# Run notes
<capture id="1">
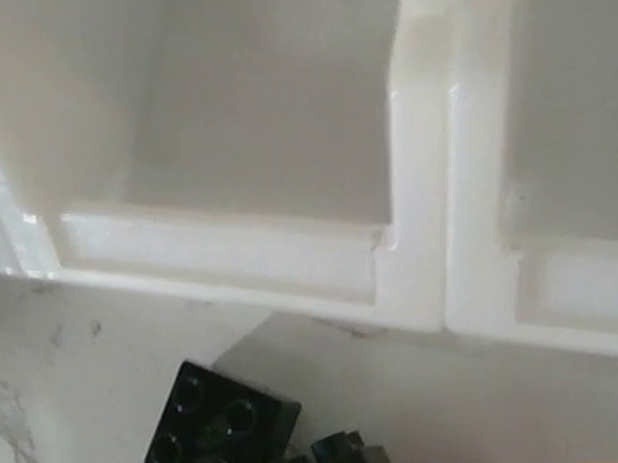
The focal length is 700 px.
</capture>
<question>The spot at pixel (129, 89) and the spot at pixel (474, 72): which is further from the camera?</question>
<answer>The spot at pixel (129, 89)</answer>
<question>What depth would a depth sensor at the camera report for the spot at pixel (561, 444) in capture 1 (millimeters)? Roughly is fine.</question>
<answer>183 millimeters</answer>
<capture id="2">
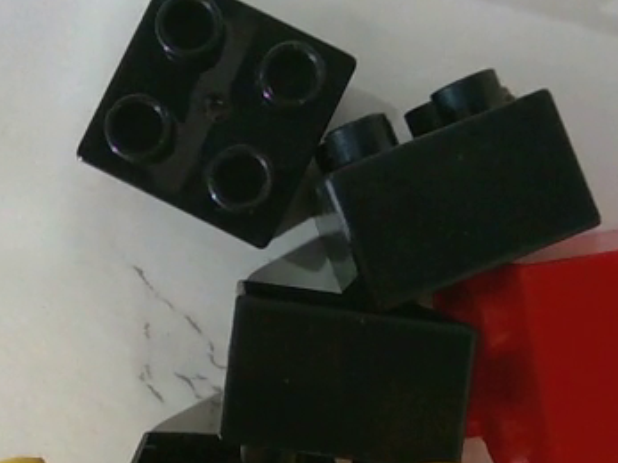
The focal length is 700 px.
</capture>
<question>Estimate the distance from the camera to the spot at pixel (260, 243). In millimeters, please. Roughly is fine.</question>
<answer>101 millimeters</answer>
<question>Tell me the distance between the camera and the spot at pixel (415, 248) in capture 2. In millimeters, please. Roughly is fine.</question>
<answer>91 millimeters</answer>
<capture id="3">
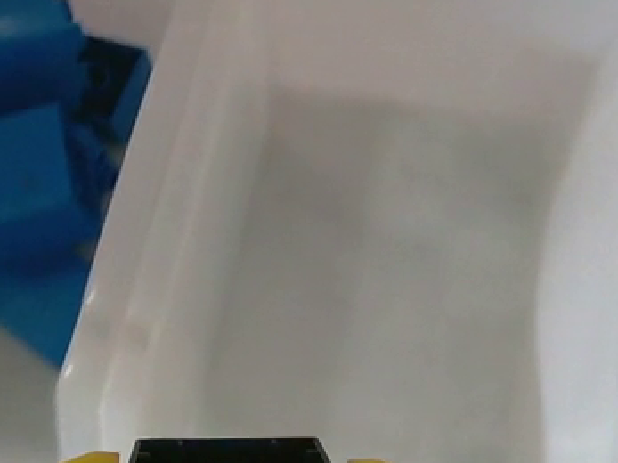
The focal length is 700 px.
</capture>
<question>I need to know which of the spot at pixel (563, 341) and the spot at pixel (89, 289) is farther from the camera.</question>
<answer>The spot at pixel (563, 341)</answer>
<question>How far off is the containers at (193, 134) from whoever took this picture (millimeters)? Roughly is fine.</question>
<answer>177 millimeters</answer>
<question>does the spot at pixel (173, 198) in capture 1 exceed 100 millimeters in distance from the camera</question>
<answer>Yep</answer>
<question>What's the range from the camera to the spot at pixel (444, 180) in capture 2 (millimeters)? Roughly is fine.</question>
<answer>92 millimeters</answer>
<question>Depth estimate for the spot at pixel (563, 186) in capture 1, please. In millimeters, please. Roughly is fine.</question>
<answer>197 millimeters</answer>
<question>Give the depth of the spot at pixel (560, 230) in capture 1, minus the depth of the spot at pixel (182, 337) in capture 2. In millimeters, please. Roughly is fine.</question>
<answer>75 millimeters</answer>
